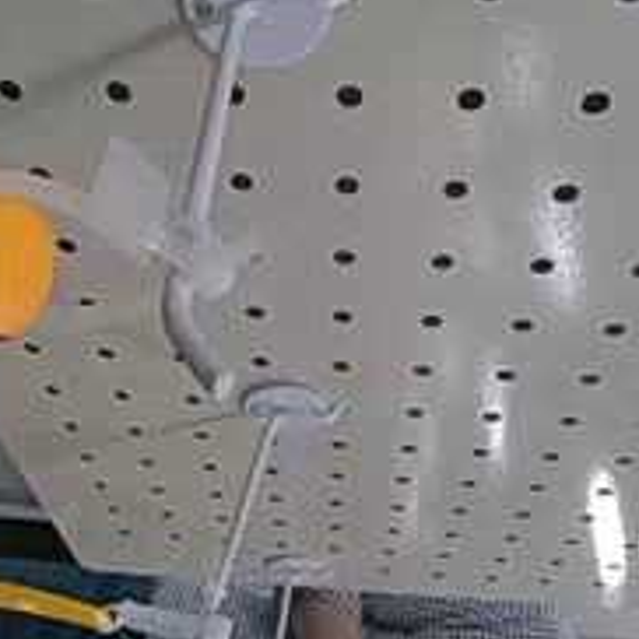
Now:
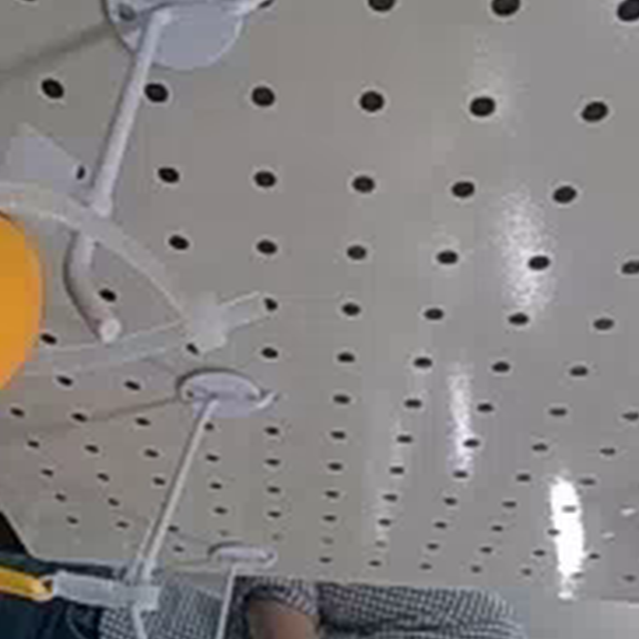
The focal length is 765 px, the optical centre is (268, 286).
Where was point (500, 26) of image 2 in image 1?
[624, 13]
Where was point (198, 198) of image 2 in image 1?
[272, 207]
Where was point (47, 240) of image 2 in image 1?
[107, 252]
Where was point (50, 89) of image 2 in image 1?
[116, 92]
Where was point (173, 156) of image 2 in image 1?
[248, 161]
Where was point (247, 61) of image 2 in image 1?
[335, 57]
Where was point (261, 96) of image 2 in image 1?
[347, 96]
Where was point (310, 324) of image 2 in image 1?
[386, 337]
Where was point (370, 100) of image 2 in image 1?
[469, 98]
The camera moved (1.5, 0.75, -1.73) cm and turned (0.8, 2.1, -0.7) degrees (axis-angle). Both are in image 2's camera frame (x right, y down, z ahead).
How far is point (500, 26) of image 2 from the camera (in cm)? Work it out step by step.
In image 1: (624, 13)
Lens distortion: small
With the camera's turn undone = (624, 13) rotated by (-0.8, -2.1, 0.7) degrees = (592, 33)
Disparity in x = 592 - 500 = 92 px
Pixels from centre = 592 - 268 = 324 px
Depth = (focal length · move right - pixels from centre · move ahead) / disparity = (765 · 1.5 - 324 · (-1.73)) / 92 = (1147.5 - (-560.52)) / 92 = 1708.02 / 92 = 18.6 cm
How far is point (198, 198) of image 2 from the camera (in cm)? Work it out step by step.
In image 1: (272, 207)
Lens distortion: small
With the camera's turn undone = (272, 207) rotated by (-0.8, -2.1, 0.7) degrees = (245, 218)
Disparity in x = 245 - 198 = 47 px
Pixels from centre = 245 - 268 = -23 px
Depth = (focal length · move right - pixels from centre · move ahead) / disparity = (765 · 1.5 - (-23) · (-1.73)) / 47 = (1147.5 - 39.79) / 47 = 1107.71 / 47 = 23.6 cm
